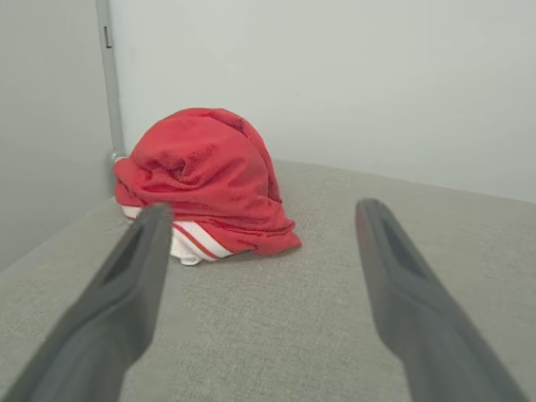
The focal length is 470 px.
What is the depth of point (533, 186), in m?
0.69
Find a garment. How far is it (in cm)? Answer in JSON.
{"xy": [197, 169], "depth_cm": 36.4}
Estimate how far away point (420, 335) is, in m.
0.07
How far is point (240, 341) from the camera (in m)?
0.29
